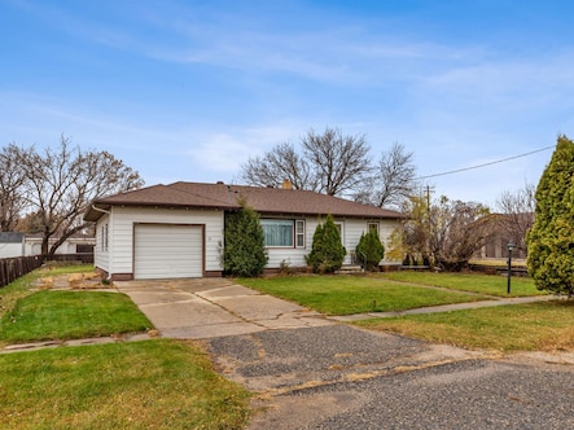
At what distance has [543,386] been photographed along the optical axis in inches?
140

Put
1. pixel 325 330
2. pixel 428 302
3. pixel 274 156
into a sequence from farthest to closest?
pixel 274 156, pixel 428 302, pixel 325 330

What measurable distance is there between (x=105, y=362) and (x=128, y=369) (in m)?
0.43

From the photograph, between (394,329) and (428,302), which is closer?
(394,329)

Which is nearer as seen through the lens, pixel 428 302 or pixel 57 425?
pixel 57 425

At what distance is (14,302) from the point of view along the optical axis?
8.45m

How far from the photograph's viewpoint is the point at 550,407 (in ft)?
10.1

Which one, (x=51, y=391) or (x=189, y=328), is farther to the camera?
(x=189, y=328)

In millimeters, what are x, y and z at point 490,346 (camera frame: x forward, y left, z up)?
(5015, -2555, -1658)

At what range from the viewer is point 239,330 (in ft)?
19.8

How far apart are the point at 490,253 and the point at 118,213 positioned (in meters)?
32.4

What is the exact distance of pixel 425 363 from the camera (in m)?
4.33

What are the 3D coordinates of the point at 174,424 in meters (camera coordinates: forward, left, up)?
(2.71, 0.78, -1.45)

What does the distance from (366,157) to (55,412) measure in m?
31.4

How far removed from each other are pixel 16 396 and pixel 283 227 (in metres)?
12.9

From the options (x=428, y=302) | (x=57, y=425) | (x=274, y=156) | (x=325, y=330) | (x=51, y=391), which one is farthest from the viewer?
(x=274, y=156)

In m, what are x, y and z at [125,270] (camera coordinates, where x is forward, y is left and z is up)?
(13.04, 5.33, -1.83)

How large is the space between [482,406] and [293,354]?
2179mm

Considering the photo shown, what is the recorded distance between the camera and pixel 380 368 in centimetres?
416

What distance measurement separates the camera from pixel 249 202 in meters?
15.8

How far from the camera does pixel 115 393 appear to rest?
10.9 feet

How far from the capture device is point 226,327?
249 inches

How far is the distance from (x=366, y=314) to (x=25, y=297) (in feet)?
25.2
